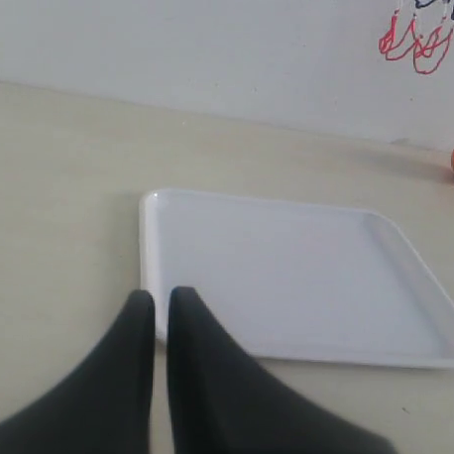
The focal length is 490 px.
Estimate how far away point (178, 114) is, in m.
0.661
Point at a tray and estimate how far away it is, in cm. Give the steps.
Position in the image: (151, 233)
Opposite edges: (140, 264), (450, 298)
Span in the image = sqrt((450 - 140)**2 + (298 - 264)**2) = 312 px
Physical span ~ 26.8 cm
Depth = focal length * physical span / span in the image = 490 * 26.8 / 312 = 42.1 cm
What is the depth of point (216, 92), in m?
0.649
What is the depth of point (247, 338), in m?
0.352
